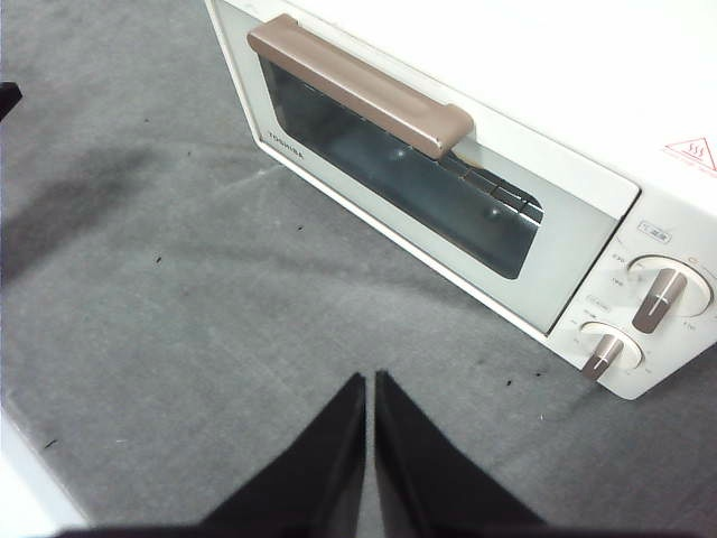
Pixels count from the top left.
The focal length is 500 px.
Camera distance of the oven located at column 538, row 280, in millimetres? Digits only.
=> 309
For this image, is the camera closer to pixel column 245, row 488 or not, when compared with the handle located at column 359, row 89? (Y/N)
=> Y.
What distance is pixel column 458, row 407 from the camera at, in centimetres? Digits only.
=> 36.4
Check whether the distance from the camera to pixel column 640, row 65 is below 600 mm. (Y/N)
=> Y.
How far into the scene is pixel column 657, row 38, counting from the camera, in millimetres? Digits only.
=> 237
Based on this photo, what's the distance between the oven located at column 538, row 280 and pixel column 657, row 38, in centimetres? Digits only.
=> 13.9
